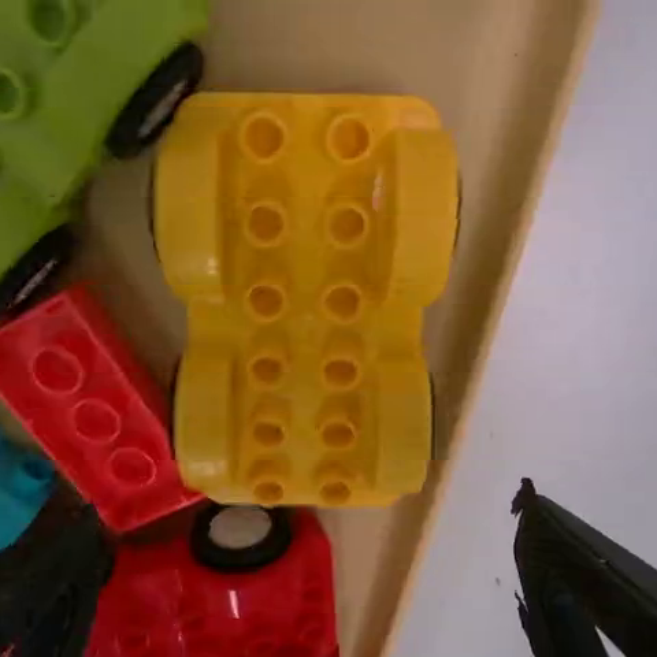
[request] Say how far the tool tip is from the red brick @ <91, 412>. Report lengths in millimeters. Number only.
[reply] 69
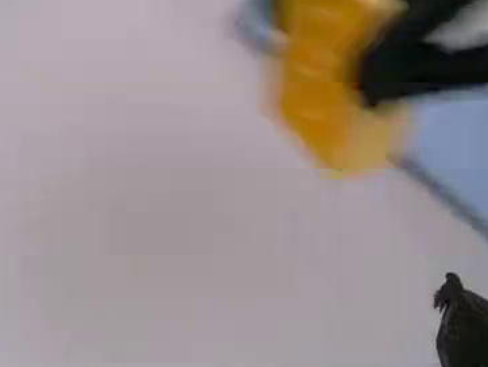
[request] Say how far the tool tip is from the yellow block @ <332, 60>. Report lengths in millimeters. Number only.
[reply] 60
